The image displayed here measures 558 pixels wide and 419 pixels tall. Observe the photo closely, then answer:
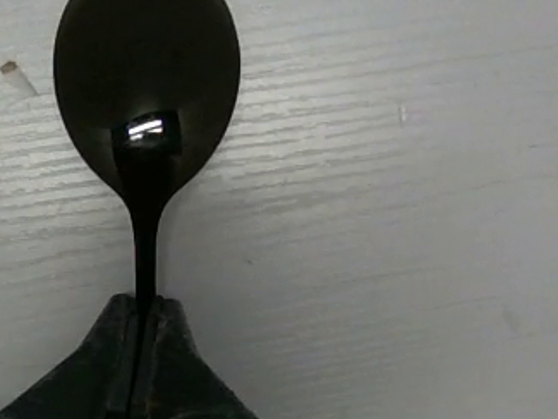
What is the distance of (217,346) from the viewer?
0.493 feet

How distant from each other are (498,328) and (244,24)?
89 mm

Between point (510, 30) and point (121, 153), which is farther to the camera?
point (510, 30)

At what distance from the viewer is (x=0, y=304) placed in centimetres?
14.3

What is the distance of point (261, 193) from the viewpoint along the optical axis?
15.2cm

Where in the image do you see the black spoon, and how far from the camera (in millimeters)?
(148, 60), 133 millimeters

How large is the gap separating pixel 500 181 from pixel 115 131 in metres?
0.087

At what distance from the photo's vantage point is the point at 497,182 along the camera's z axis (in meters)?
0.160

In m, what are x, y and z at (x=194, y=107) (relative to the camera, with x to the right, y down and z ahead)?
(-0.017, -0.020, 0.135)

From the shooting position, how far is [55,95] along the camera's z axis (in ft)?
0.440

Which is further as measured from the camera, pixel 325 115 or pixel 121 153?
pixel 325 115

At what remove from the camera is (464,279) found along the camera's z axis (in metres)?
0.159

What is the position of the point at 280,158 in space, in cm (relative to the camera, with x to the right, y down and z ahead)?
(0.0, -1.1, 15.2)

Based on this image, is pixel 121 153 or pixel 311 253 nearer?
pixel 121 153

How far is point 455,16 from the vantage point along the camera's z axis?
0.519 feet

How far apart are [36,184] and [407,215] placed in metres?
0.083

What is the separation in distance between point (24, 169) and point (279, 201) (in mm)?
57

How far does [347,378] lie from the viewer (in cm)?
15.5
